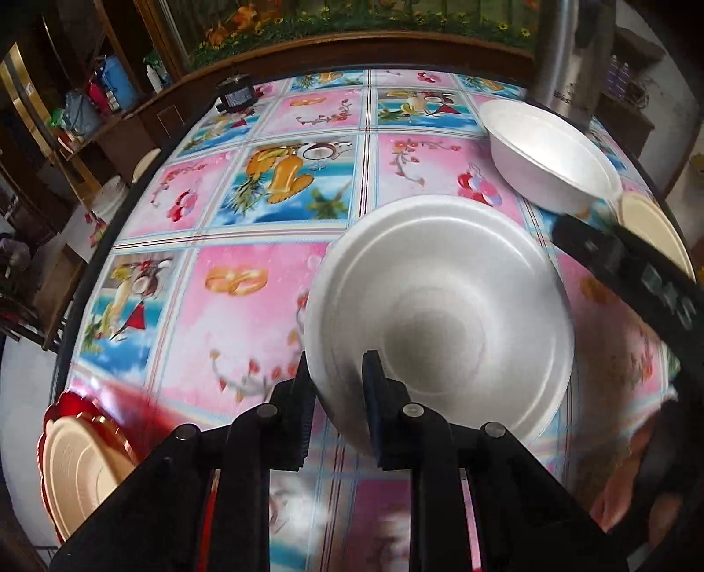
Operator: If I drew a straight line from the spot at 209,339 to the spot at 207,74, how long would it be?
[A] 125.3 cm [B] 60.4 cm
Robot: [A] 125.3 cm
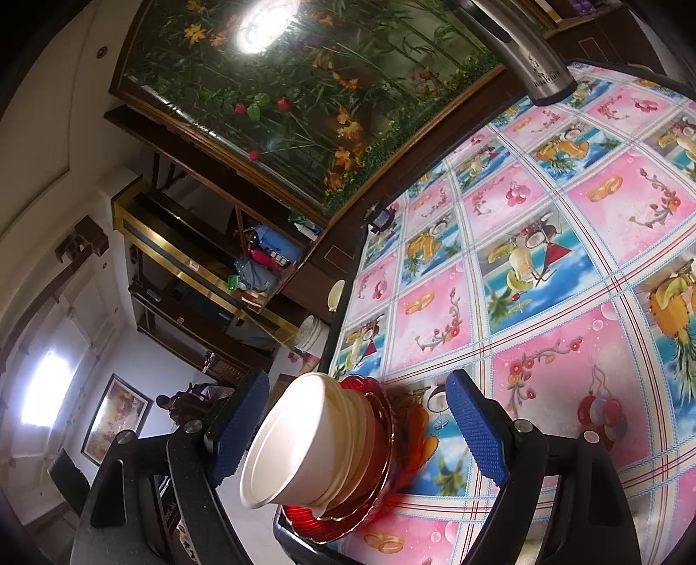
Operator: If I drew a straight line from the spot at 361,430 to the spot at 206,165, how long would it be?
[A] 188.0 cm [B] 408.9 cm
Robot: [A] 188.0 cm
